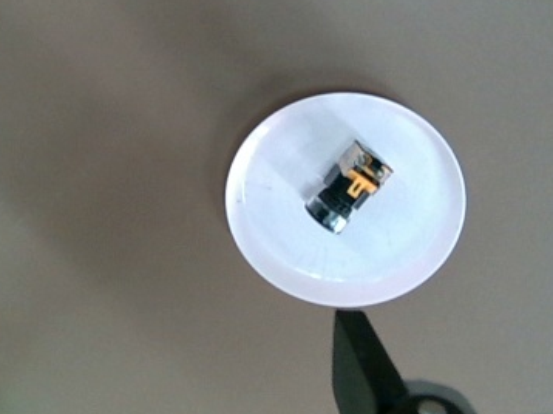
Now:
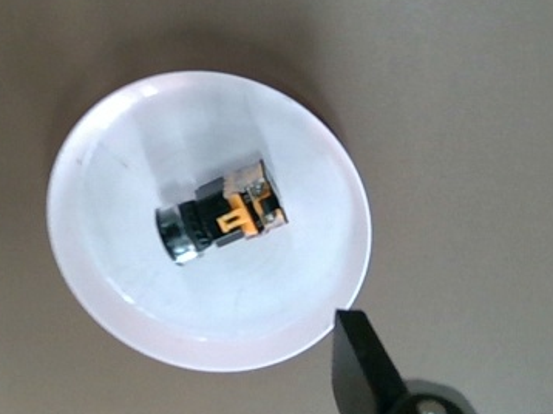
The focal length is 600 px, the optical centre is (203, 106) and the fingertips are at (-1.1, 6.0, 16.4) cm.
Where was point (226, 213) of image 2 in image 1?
[351, 184]
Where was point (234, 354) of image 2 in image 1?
[405, 278]
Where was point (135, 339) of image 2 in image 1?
[335, 300]
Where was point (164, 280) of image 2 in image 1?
[333, 251]
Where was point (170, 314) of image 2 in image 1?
[349, 272]
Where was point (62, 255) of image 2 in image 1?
[259, 268]
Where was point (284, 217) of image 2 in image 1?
[389, 168]
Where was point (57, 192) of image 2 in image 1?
[235, 227]
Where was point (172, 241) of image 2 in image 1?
[326, 220]
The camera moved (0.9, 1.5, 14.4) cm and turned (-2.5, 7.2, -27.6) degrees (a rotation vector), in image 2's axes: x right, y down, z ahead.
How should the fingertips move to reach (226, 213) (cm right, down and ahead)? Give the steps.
In image 1: (351, 184)
Lens distortion: small, but the shift is too small to rely on once the turn is undone
Estimated depth ≈ 31.1 cm
Right of the camera = (x - centre x) × depth / focal length = (226 - 203) × 31.1 / 600 = 1.2 cm
Down from the camera = (y - centre y) × depth / focal length = (213 - 106) × 31.1 / 600 = 5.5 cm
From the fingertips = (right, down, depth) - fingertips = (1.2, 5.5, 31.1) - (-1.1, 6.0, 16.4) = (2.3, -0.5, 14.7) cm
Would the fingertips close on that exact spot? no
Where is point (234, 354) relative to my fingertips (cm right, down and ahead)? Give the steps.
In image 1: (405, 278)
Lens distortion: small
With the camera's turn undone = (405, 278) rotated by (2.5, -7.2, 27.6) degrees = (233, 301)
Parallax in y = 301 - 354 = -53 px
Pixels from centre = 301 - 106 = 195 px
Depth = (focal length × move down - pixels from centre × move ahead) / parallax = (600 × 1.5 - 195 × 14.4) / (-53) = (900 - 2808) / (-53) = -1908 / (-53) = 36.0 cm
Right of the camera = (x - centre x) × depth / focal length = (234 - 203) × 36.0 / 600 = 1.9 cm
Down from the camera = (y - centre y) × depth / focal length = (354 - 106) × 36.0 / 600 = 14.9 cm
From the fingertips = (right, down, depth) - fingertips = (1.9, 14.9, 36.0) - (-1.1, 6.0, 16.4) = (3.0, 8.9, 19.6) cm
Would the fingertips close on that exact spot? no
